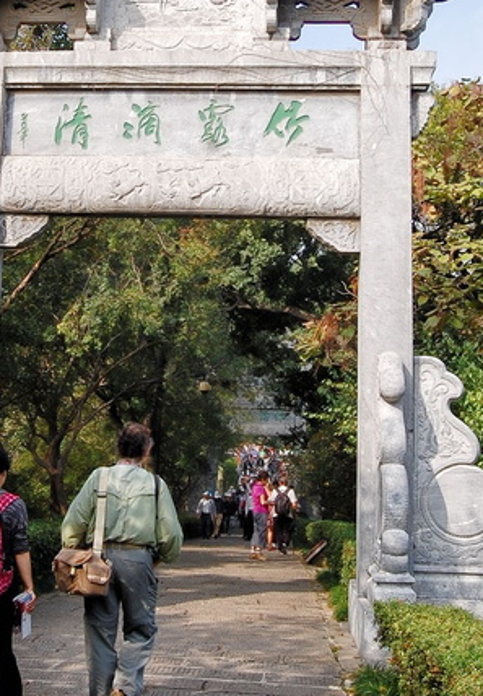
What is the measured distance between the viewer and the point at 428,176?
444 inches

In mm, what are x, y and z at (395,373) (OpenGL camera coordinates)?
(1089, -175, -7574)

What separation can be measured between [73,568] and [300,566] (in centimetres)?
1300

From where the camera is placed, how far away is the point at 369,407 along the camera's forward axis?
7.87 m

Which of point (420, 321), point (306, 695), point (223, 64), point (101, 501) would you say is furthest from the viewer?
point (420, 321)

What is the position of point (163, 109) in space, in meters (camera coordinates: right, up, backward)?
(-0.61, 1.86, -8.16)

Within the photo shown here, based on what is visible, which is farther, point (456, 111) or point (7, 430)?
point (7, 430)

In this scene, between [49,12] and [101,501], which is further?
[49,12]

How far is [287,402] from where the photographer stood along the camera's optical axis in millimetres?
21649

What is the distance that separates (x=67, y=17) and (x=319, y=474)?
12.9m

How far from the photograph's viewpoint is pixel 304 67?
26.7ft

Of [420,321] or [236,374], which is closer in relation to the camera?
[420,321]

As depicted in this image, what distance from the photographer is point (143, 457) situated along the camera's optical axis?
5.15m

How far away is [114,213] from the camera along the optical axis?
26.6 ft

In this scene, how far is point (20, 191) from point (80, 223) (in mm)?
5157

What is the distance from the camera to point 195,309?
1487 cm

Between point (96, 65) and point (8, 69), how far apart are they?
2.34 feet

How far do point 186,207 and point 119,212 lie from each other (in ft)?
1.71

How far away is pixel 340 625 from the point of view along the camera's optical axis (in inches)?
363

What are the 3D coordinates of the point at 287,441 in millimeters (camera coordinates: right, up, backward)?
(1010, -2085, -23928)

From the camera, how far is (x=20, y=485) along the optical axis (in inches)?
713

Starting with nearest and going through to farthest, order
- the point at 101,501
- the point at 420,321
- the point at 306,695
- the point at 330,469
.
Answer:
the point at 101,501, the point at 306,695, the point at 420,321, the point at 330,469

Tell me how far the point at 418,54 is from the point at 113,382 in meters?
11.2
